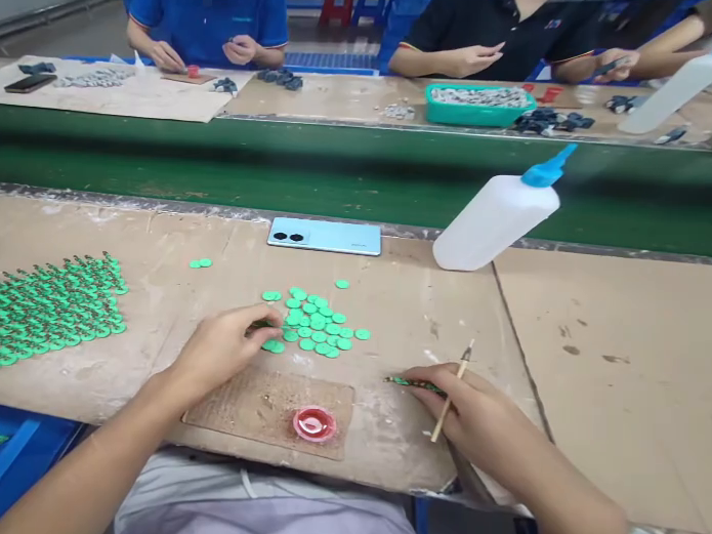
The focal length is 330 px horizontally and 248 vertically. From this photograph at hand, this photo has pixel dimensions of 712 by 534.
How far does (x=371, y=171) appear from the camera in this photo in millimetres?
668

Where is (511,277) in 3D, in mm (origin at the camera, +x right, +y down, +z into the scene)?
(194, 21, 530)

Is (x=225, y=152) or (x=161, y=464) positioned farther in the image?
(x=225, y=152)

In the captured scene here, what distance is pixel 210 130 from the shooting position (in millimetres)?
674

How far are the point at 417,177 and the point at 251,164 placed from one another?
30.8 cm

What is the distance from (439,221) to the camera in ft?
1.937

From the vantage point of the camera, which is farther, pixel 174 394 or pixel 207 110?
pixel 207 110

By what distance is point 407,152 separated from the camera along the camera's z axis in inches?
28.92

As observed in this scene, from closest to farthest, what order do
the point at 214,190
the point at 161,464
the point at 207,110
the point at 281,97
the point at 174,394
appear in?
the point at 174,394 → the point at 161,464 → the point at 214,190 → the point at 207,110 → the point at 281,97

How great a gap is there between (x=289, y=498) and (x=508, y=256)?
0.507 meters

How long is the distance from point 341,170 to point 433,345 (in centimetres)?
44.0

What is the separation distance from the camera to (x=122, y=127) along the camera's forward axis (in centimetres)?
62.1

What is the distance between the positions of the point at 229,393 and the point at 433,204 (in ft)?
1.654

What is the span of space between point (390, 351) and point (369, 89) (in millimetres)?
927

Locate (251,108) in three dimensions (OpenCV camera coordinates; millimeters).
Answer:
(-247, -503, 777)

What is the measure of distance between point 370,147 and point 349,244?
1.176 feet

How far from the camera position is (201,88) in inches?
32.72

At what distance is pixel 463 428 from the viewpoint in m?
0.304

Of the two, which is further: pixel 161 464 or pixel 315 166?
pixel 315 166

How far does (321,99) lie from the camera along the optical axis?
88.0cm

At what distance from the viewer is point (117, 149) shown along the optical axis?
0.558 meters

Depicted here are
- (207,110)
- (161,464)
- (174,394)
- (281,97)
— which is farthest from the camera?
(281,97)

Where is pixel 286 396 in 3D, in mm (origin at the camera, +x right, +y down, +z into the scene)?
(-70, 178, 325)
